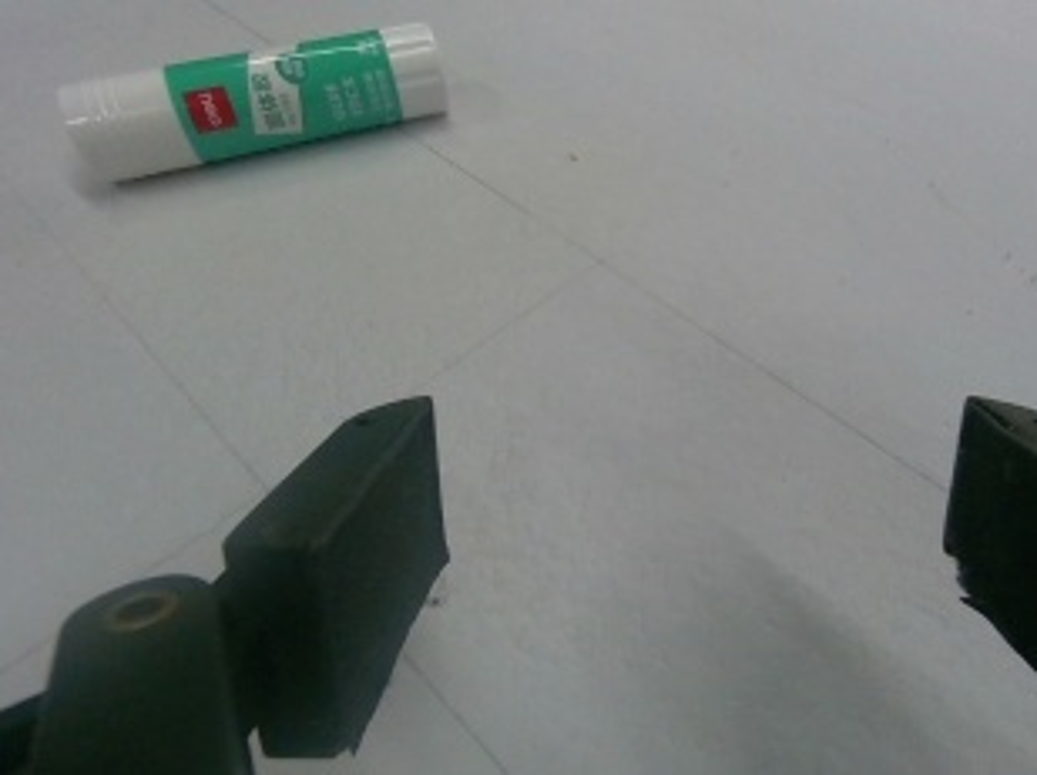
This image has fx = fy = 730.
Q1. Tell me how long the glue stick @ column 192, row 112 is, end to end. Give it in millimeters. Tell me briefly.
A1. 96 millimeters, roughly.

